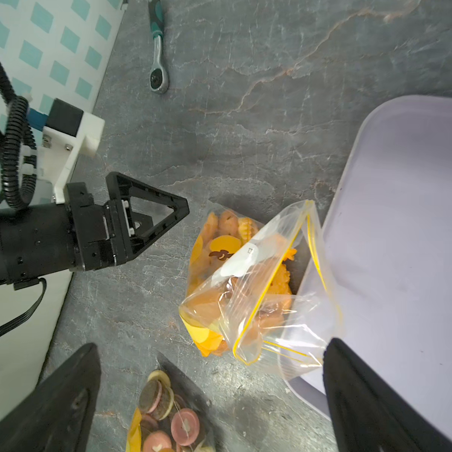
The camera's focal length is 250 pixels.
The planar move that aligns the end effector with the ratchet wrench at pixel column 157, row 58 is 7.9 centimetres to the left and 11.8 centimetres up.
